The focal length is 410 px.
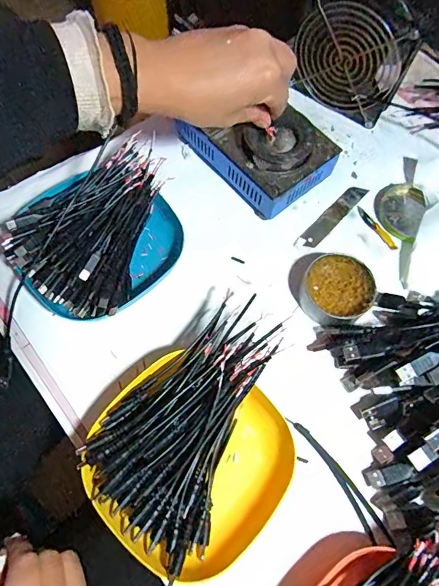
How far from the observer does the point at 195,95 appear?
0.300m

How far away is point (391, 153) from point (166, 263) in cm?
28.5

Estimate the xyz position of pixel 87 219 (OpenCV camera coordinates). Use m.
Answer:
(-0.120, -0.067, 0.372)

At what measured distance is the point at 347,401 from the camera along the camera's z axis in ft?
1.152

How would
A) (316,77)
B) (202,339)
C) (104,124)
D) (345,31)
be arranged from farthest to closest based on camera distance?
1. (316,77)
2. (345,31)
3. (202,339)
4. (104,124)

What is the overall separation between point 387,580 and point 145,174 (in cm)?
37.3

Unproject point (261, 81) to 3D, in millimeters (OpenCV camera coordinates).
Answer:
(30, -152, 295)

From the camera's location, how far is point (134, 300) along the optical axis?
1.213ft

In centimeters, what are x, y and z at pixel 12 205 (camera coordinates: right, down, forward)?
(-20.7, -8.8, 41.0)

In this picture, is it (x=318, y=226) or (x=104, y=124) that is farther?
(x=318, y=226)

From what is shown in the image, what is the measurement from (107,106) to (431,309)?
0.993ft

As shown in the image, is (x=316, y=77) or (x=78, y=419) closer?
(x=78, y=419)

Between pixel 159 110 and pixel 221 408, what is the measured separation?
0.229 meters

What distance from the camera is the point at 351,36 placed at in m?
0.407

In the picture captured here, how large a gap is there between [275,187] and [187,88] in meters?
0.126

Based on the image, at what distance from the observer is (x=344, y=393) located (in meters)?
0.353

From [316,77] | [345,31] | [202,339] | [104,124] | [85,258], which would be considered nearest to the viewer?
[104,124]

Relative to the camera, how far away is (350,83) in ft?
1.455

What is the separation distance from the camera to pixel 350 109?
0.467 meters

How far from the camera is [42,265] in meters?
0.352

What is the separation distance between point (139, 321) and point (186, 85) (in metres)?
0.195

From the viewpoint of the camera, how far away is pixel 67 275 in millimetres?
357
